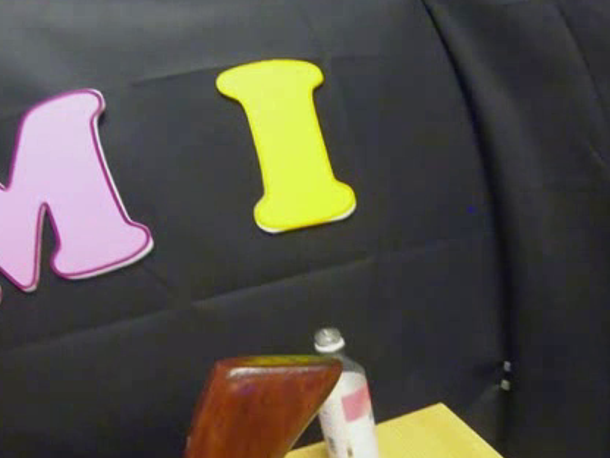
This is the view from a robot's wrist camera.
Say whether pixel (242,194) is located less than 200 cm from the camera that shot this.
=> Yes.
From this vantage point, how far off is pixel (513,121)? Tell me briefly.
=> From where the picture was taken, pixel (513,121) is about 76.5 cm away.
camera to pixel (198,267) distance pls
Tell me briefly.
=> In camera coordinates, pixel (198,267) has a depth of 67.5 cm.
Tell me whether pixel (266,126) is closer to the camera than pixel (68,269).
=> No.
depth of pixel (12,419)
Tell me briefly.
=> Along the camera's viewing axis, pixel (12,419) is 57.0 cm out.
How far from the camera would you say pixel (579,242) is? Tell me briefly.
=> The z-distance from the camera to pixel (579,242) is 69.2 cm.
